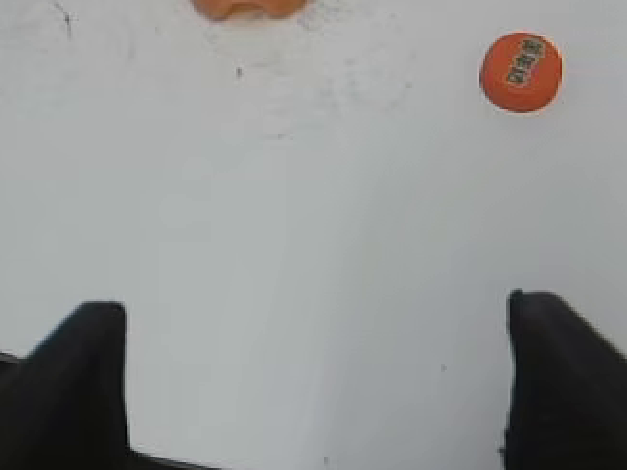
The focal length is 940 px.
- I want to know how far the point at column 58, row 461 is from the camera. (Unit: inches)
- 3.7 inches
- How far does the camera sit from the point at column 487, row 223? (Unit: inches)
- 12.9 inches
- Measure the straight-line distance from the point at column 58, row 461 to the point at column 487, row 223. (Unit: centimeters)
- 25.0 centimeters
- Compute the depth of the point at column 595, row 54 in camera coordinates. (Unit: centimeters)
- 35.0 centimeters
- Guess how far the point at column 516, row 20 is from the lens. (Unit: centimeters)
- 35.9 centimeters
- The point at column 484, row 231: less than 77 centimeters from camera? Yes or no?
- yes
